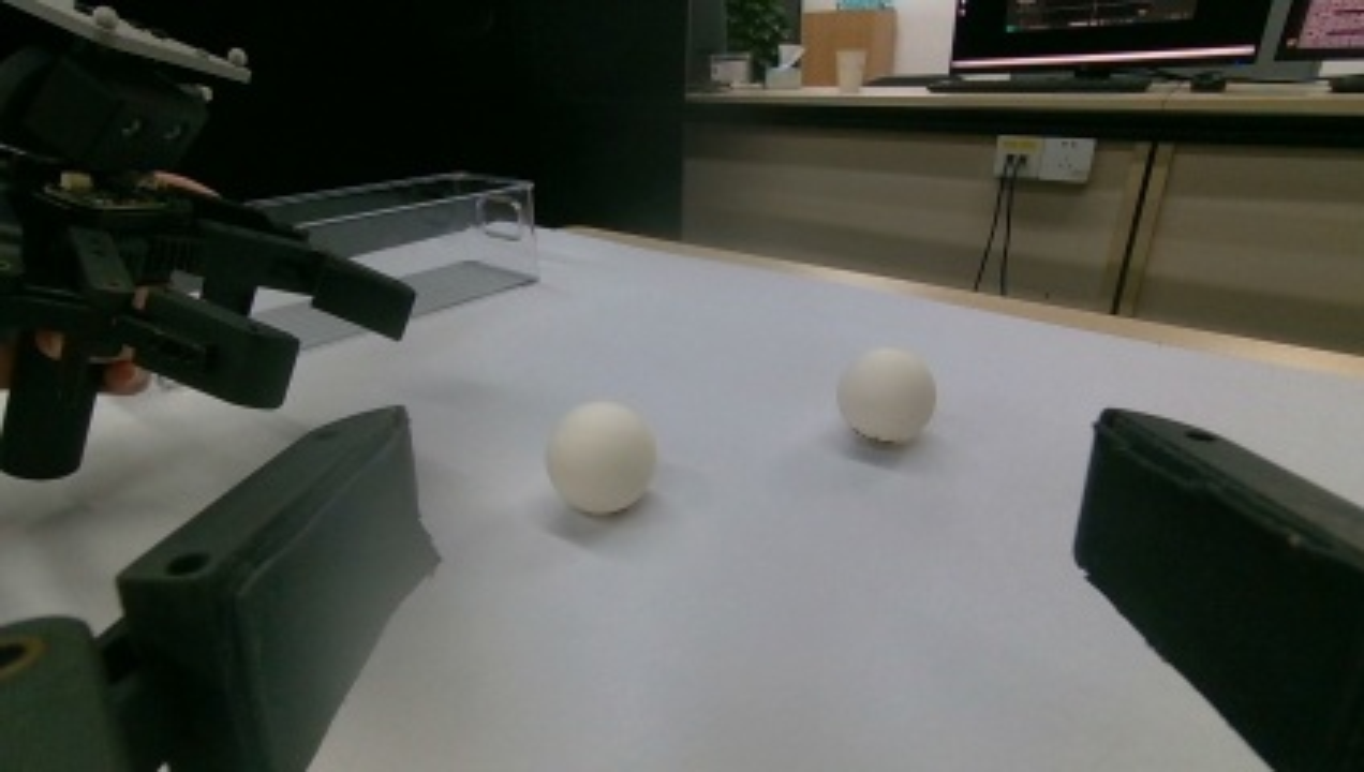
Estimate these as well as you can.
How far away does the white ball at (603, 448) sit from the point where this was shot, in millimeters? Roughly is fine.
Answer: Looks like 236 mm.
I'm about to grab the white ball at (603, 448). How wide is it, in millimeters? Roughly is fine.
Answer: It measures about 37 mm.
